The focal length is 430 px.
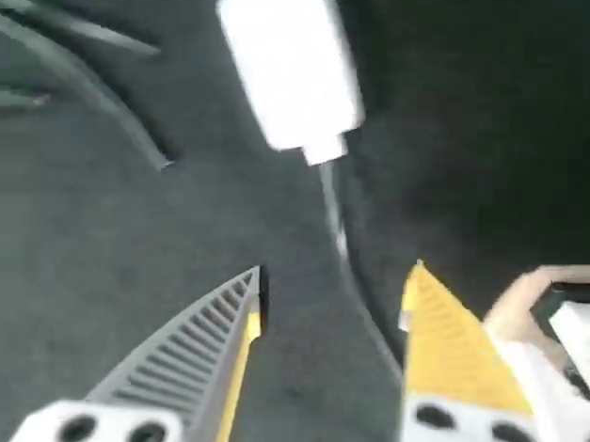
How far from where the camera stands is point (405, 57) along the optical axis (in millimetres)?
144

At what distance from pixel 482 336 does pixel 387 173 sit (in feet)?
0.25

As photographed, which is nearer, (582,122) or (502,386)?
(502,386)

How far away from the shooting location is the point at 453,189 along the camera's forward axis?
6.07 inches

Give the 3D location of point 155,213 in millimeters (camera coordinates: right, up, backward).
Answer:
(-63, 3, -192)

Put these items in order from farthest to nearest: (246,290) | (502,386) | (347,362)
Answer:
(347,362), (246,290), (502,386)

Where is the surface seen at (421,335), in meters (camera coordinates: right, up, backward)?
(0.028, -0.026, -0.097)

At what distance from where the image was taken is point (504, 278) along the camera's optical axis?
159 millimetres

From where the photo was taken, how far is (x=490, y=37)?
13.6 centimetres

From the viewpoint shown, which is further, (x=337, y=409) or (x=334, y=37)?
(x=337, y=409)

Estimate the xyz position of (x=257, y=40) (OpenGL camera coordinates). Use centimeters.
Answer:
(-1.2, 5.9, -14.0)

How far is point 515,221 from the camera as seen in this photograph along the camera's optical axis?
0.498 ft

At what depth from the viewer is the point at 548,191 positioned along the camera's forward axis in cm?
14.6

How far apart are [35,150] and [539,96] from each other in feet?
0.69

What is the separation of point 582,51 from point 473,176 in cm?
4.9

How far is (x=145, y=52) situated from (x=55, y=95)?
5.0 cm

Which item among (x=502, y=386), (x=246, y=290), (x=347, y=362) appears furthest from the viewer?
(x=347, y=362)

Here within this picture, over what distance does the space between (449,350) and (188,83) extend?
13.4 centimetres

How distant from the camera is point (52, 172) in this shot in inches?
7.88

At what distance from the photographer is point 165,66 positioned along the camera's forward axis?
16.8cm

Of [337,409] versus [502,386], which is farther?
[337,409]

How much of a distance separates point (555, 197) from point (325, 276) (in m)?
0.09

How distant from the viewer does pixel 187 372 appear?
3.40 inches
